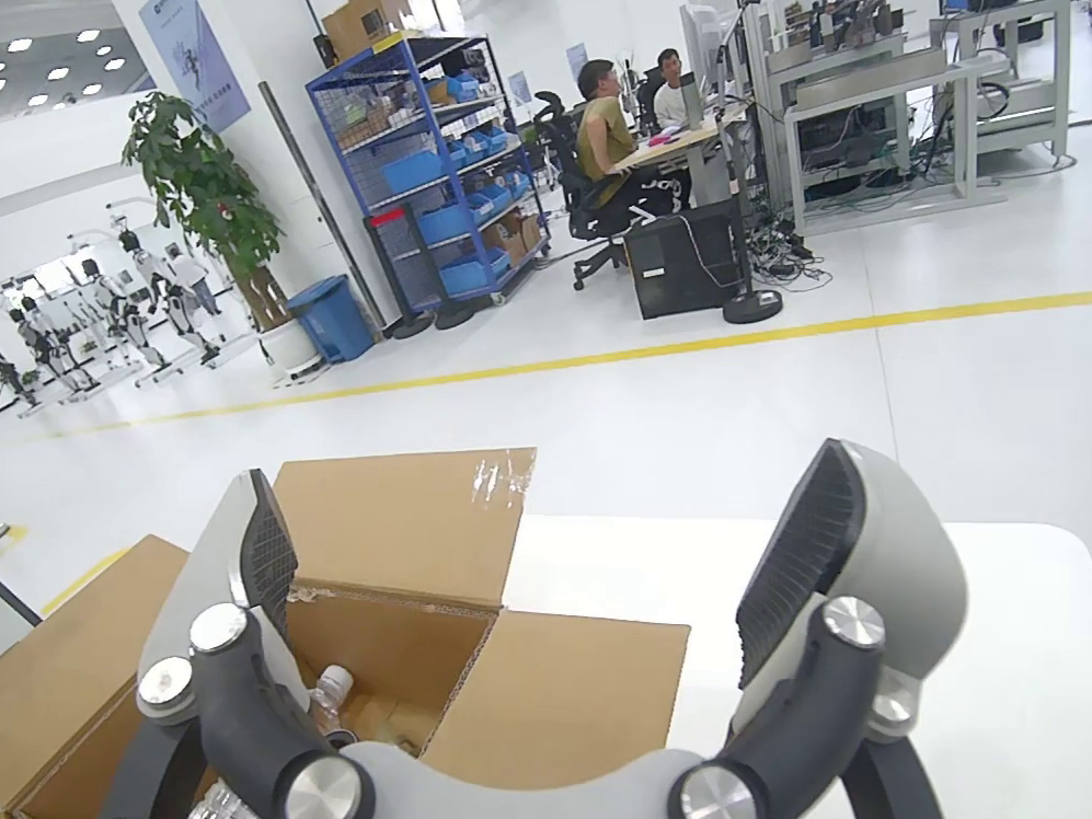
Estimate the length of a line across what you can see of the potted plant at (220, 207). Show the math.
True span ≈ 53.1 cm
Opposite edges: (186, 233), (253, 183)
Span in the image = √((253 − 186)² + (233 − 183)²) = 84 px
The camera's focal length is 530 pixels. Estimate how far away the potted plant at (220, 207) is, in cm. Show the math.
Depth = focal length × true span / span in the image = 530 × 53.1 / 84 = 335.0 cm
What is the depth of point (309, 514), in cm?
47.4
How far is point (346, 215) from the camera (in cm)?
362.4
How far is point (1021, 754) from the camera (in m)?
0.297
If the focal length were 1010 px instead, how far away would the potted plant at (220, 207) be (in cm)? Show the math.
Depth = focal length × true span / span in the image = 1010 × 53.1 / 84 = 638.5 cm
